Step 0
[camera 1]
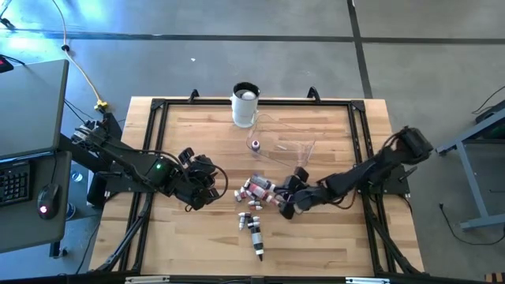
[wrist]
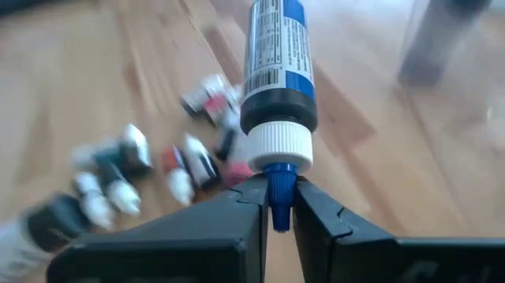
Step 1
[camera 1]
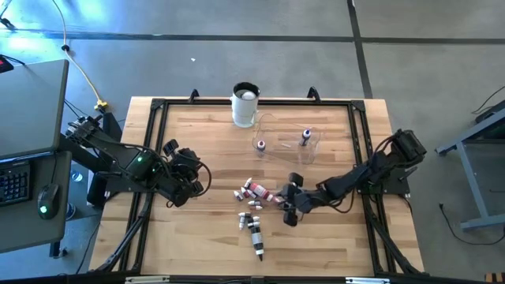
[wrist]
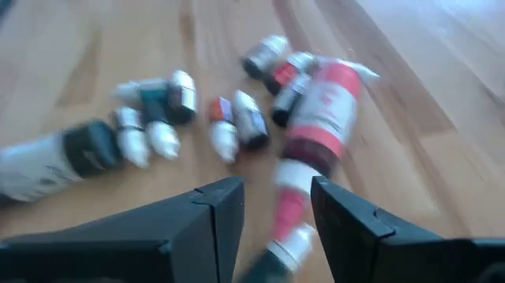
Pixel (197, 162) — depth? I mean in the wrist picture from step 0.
195 mm
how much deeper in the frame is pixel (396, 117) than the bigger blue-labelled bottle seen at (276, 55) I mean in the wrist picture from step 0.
100 mm
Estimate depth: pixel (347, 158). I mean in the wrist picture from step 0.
202 mm
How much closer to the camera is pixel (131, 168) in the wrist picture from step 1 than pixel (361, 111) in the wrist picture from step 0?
40 mm
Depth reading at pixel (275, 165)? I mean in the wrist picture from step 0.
100 mm
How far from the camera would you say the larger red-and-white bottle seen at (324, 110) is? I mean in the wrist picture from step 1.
155 mm
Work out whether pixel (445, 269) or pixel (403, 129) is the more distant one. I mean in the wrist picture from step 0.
pixel (403, 129)
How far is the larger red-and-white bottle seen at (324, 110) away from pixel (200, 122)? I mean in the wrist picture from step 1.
97 mm
